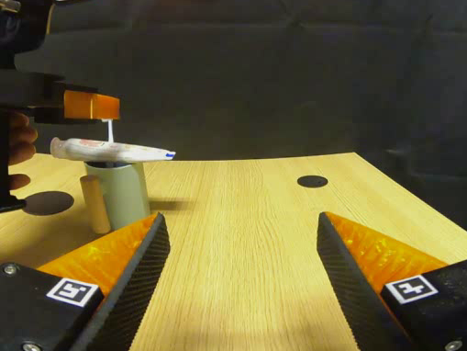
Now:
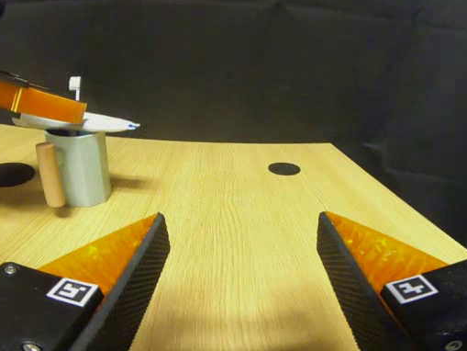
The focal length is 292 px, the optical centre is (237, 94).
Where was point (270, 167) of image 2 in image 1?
[298, 181]
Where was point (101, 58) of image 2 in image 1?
[128, 88]
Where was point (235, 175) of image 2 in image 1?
[266, 190]
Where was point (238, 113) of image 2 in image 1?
[264, 130]
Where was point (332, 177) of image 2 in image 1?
[359, 186]
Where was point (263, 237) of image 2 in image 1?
[299, 248]
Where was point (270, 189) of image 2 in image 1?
[300, 202]
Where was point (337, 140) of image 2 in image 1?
[361, 149]
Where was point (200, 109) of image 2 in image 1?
[228, 129]
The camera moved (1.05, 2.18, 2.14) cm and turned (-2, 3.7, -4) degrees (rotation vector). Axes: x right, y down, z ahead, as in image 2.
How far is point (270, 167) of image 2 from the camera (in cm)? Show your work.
In image 1: (298, 181)
Lens distortion: too large to triangulate
Estimated depth ≈ 46.9 cm
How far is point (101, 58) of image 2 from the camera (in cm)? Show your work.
In image 1: (128, 88)
Lens distortion: too large to triangulate
Estimated depth ≈ 51.1 cm
